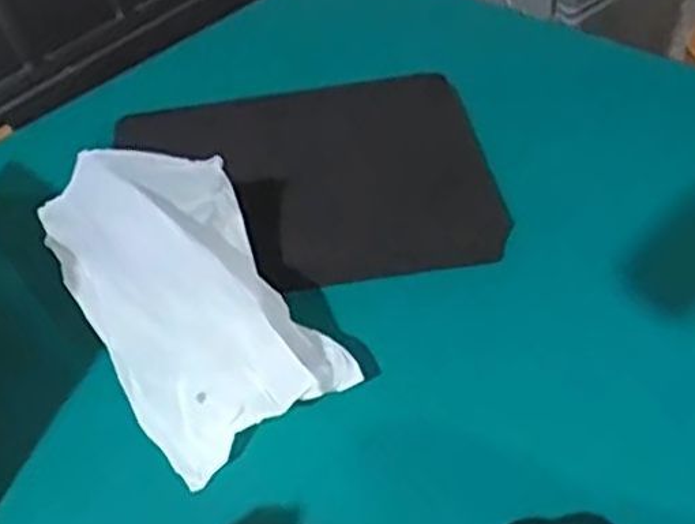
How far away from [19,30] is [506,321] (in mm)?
698

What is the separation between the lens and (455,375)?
516mm

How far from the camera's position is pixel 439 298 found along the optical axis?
565 mm

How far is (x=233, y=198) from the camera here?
1.677ft

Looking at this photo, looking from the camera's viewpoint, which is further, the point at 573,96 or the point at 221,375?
the point at 573,96

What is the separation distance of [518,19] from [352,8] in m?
0.167

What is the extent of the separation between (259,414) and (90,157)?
157 millimetres

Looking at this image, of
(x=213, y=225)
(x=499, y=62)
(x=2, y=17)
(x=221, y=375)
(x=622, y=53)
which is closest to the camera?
(x=221, y=375)

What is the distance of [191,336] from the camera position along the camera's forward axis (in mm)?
457

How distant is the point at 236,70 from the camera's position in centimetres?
87.8

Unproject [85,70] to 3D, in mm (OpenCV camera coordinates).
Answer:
(-303, -221, 1020)

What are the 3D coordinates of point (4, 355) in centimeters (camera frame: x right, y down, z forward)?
(-22.4, 6.1, 57.4)

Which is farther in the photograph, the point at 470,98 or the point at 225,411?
the point at 470,98

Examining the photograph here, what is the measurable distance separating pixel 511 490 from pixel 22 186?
420 mm

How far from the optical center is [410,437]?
0.498 metres

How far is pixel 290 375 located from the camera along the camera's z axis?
0.449 metres

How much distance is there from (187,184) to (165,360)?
96mm

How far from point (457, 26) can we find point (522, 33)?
0.227 ft

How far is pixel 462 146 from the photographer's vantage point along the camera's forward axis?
62.4cm

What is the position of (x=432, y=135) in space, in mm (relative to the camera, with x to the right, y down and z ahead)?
(60, -89, 629)

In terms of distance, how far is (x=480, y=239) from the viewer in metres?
0.596

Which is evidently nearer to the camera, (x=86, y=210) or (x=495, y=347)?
(x=86, y=210)

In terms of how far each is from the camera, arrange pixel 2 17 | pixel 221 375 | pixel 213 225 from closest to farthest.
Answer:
pixel 221 375, pixel 213 225, pixel 2 17
